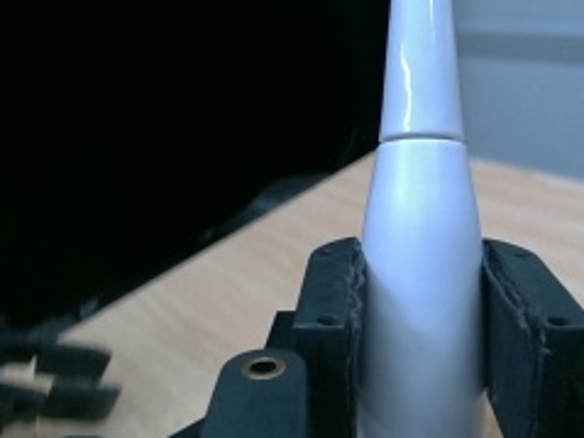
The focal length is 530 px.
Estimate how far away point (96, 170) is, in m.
1.231
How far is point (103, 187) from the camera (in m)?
1.259
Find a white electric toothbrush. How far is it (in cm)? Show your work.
Location: (421, 397)
Edge pixels: (365, 249), (480, 249)
Size in the image = 480 - 365 = 115 px
True size: about 2.1 cm
Distance = focal length * true size / size in the image = 530 * 2.1 / 115 = 9.7 cm
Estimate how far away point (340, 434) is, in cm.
7.8
